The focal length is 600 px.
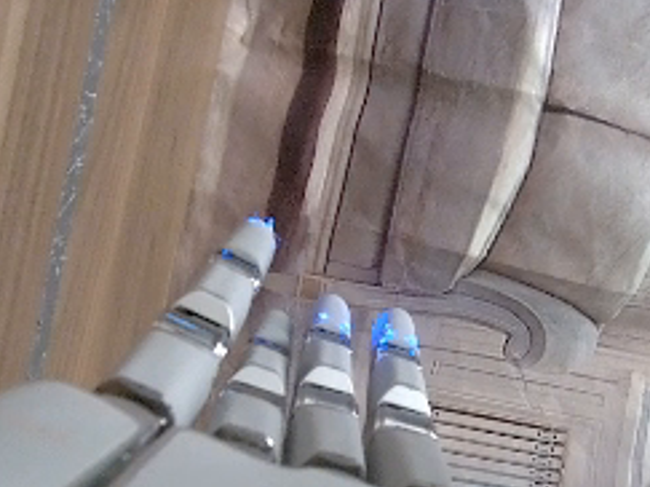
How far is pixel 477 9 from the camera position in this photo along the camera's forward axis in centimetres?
57.3

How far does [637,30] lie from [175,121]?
17.09 inches

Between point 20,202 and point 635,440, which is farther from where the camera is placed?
point 635,440

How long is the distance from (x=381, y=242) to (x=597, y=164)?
0.211 metres

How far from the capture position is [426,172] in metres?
0.557

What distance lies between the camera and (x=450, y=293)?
0.579 m

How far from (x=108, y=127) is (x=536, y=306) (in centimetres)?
41.5

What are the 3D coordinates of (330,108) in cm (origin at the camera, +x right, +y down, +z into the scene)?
(0.9, -11.4, 58.8)

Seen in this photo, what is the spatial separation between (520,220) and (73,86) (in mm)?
379

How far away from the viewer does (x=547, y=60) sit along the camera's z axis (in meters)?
0.556

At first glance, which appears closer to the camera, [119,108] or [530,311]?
[119,108]

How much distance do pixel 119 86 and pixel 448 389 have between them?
40.1cm

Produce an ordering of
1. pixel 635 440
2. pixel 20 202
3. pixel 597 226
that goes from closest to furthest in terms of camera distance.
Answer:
pixel 20 202 < pixel 597 226 < pixel 635 440

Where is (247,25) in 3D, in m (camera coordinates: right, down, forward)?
(-0.068, -0.188, 0.616)

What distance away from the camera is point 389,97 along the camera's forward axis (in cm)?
58.0

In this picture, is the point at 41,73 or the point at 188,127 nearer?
the point at 41,73

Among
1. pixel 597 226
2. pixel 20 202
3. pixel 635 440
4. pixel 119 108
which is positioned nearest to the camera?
pixel 20 202

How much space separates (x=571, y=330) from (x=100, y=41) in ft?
1.592

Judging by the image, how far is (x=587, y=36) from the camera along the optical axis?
1.860ft

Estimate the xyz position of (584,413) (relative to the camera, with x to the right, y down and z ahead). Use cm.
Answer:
(28.3, 17.0, 60.4)

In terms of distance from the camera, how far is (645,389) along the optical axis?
1.993 feet

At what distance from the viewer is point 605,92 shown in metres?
0.556

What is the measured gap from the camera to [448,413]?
607 mm
